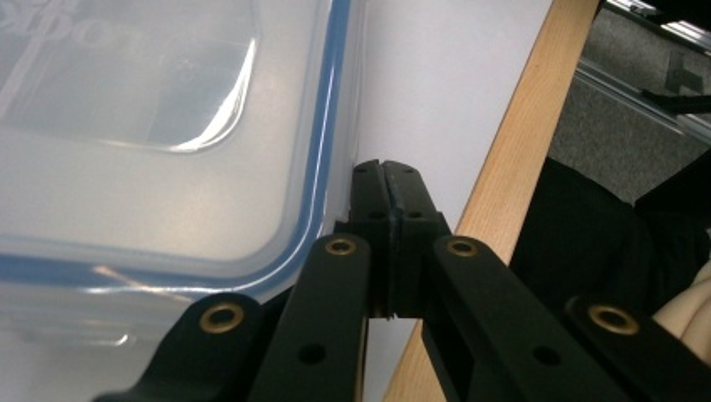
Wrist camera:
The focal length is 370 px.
Operator: How far into the scene is the surface at [641, 238], counting from the camera?
a) 31.4 centimeters
b) 104.5 centimeters
c) 57.3 centimeters
d) 190.5 centimeters
Robot: a
Operator: How far into the scene is the surface at [426, 213], counting from the camera?
a) 8.7 centimeters
b) 5.0 centimeters
c) 15.4 centimeters
d) 27.1 centimeters
Robot: a
Operator: How far into the scene is the surface at [433, 297], counting from the camera?
a) 4.1 centimeters
b) 8.0 centimeters
c) 30.3 centimeters
d) 15.6 centimeters
Robot: b
Operator: How far into the scene is the surface at [388, 151], counting from the camera?
a) 15.7 centimeters
b) 30.7 centimeters
Robot: a
Operator: How far into the scene is the surface at [264, 320], counting from the camera?
a) 12.5 centimeters
b) 6.4 centimeters
c) 17.5 centimeters
d) 8.9 centimeters
Robot: b
